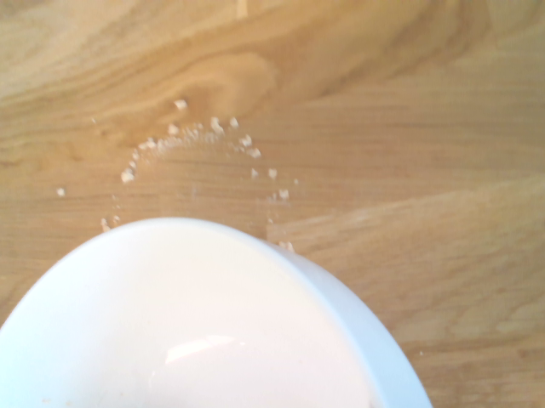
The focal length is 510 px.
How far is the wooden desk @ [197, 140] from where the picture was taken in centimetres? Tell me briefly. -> Close to 22.0 centimeters.
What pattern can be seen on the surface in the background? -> It has a light brown wood grain with streaks and swirls.
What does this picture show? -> A white bowl, partly in view, sits on a wooden surface with a scattering of small pale crumbs in an arc beside it.
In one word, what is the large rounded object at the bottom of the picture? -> Bowl
